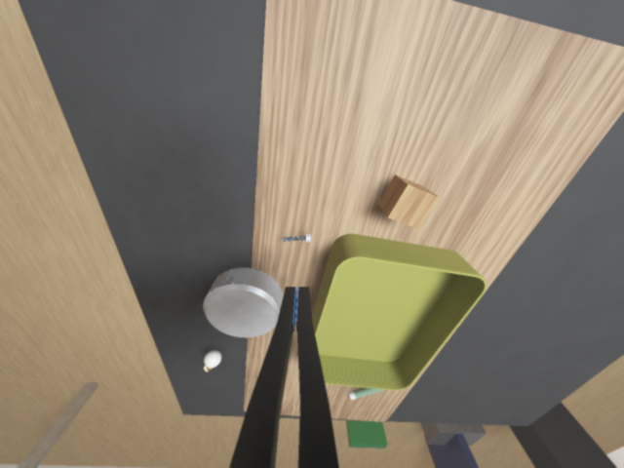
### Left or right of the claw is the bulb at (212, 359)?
The answer is left.

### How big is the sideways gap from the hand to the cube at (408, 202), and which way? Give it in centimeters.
Best guess: 9.1 centimeters to the right.

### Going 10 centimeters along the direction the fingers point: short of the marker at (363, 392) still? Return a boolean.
False

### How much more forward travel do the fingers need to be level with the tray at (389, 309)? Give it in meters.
0.086 meters or so.

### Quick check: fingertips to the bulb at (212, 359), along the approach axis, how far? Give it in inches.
That'd be 2.8 inches.

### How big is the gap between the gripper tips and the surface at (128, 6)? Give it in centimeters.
About 22.3 centimeters.

